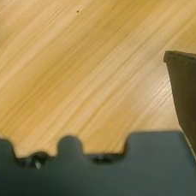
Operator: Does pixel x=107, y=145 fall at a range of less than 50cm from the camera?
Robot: yes
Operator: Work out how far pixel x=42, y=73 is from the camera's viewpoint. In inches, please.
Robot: I'd estimate 13.3in.
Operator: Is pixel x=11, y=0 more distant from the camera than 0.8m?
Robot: no
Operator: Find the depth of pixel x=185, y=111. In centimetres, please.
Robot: It's roughly 10.9cm from the lens.
